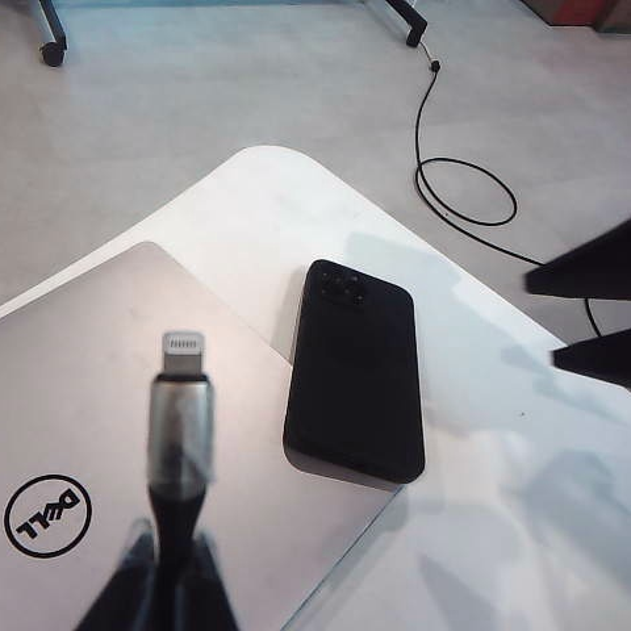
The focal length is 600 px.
For a two-finger grasp, how wide is the sticker at (49, 512)? (in millimeters)
40
Could you tell me how far apart the black phone at (355, 401) and the sticker at (49, 512) really are? (in millimeters)
178
Tell which is farther away: the sticker at (49, 512) or the black phone at (355, 401).
black phone
